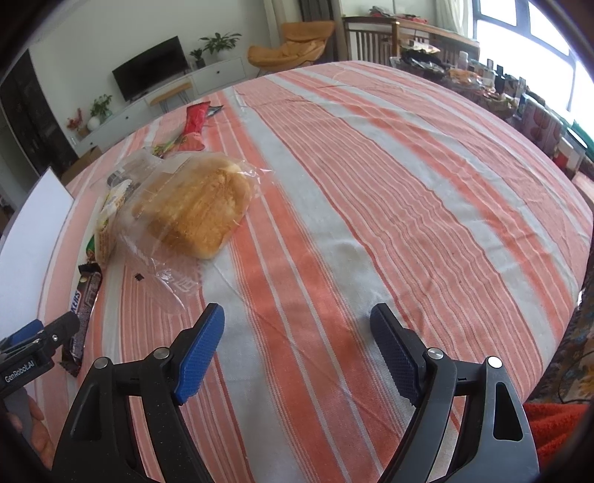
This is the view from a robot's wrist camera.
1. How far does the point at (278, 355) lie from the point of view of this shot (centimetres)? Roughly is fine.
11 centimetres from the camera.
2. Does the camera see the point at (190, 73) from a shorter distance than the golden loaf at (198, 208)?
no
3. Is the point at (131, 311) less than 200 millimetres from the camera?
yes
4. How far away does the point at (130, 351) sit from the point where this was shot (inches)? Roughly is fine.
It's about 5 inches away.
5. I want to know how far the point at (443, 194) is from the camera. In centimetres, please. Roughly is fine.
Its depth is about 16 centimetres.
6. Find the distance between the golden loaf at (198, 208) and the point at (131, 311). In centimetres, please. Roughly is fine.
Estimated: 10 centimetres.
